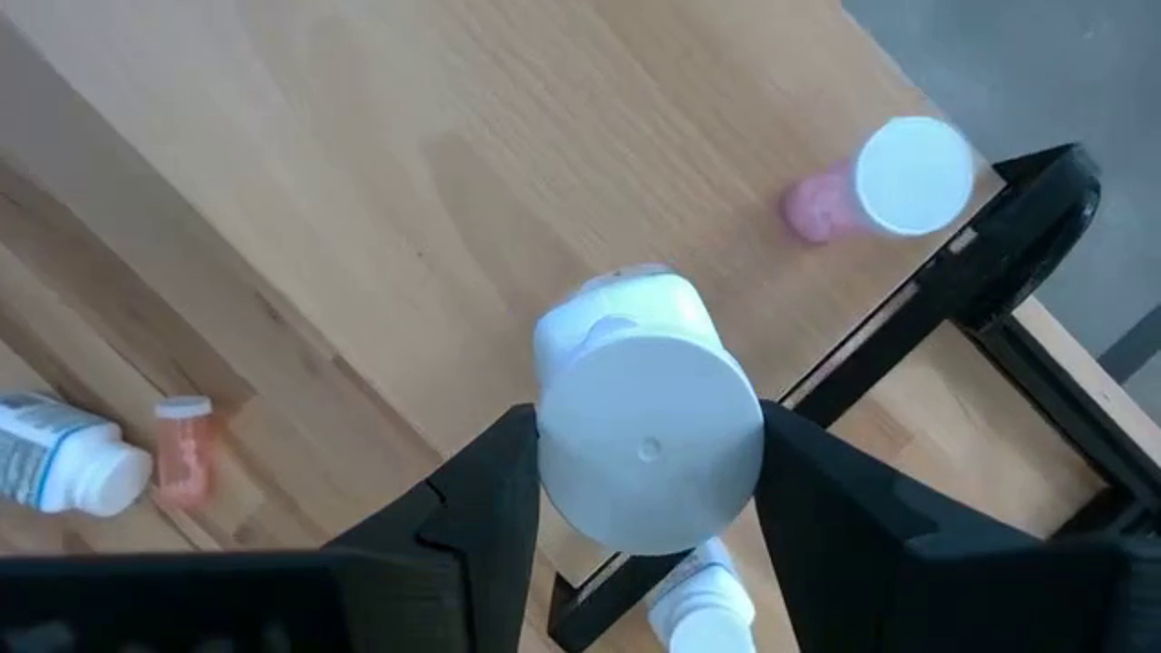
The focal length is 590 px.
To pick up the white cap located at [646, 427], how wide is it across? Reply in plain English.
That'd be about 3.6 cm.
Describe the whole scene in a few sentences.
A black gripper holds a white bottle with a round white lid above a wooden surface. Other small containers with white lids are around it, some white and some pinkish or orange. A black frame runs along the right side, with a grey surface visible in the top right corner.
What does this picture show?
It shows a close view from above of a black gripper holding a white-lidded bottle over a wooden surface with other small containers nearby.
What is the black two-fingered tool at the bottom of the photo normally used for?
Gripping and picking up objects
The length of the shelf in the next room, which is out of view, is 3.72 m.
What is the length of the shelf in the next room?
3.72 m
